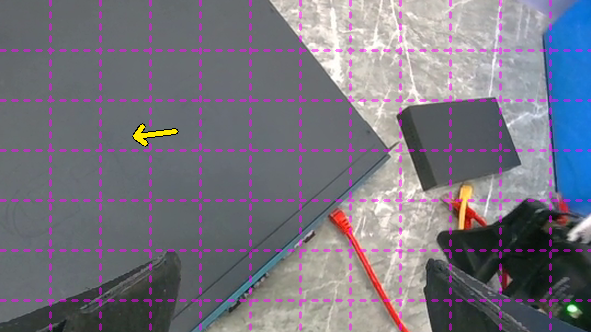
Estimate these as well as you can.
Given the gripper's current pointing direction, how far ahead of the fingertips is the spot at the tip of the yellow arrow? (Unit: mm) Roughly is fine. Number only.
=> 179
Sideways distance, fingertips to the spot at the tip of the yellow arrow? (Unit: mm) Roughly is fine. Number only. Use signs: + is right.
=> -141
